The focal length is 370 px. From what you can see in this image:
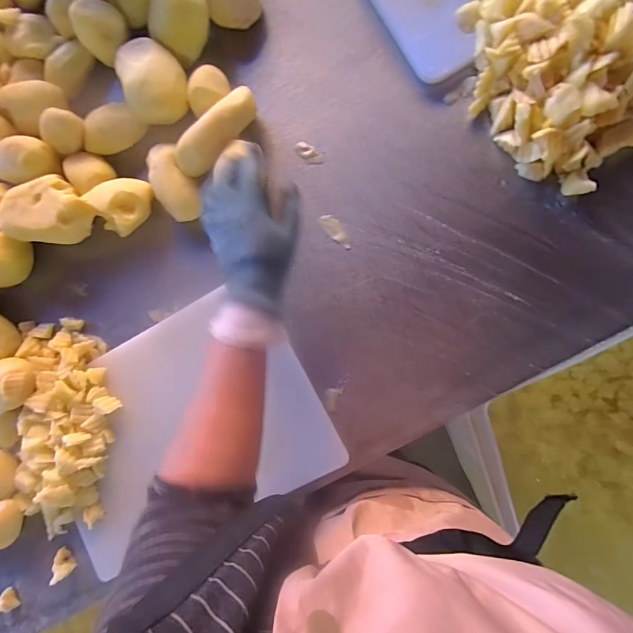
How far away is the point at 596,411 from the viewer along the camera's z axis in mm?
715

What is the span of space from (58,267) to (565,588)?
605mm

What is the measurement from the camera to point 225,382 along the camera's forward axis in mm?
312

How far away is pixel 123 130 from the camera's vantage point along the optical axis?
459 mm

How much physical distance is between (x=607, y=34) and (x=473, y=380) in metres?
0.37

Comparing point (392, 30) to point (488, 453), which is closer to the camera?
point (392, 30)

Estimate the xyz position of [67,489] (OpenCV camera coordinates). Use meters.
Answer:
(-0.303, 0.210, 0.428)

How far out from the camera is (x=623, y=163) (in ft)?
1.39

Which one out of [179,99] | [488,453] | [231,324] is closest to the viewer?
[231,324]

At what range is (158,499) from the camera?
0.28 meters

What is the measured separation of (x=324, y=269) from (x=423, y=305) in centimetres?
12.0

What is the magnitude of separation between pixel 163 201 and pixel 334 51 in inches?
11.20

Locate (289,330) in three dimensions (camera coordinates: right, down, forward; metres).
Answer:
(-0.033, 0.016, 0.435)

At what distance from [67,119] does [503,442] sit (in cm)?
90.9

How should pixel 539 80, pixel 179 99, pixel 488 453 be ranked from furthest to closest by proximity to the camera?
pixel 488 453
pixel 179 99
pixel 539 80

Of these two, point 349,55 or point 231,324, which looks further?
point 349,55

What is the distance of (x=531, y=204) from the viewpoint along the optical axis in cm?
42.7

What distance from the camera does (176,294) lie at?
46.8 cm

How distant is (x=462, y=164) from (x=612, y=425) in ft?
1.90

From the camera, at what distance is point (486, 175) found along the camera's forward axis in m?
0.44

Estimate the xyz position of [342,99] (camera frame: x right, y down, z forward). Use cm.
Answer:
(2.9, -26.7, 46.4)

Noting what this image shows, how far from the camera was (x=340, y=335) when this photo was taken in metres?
0.44
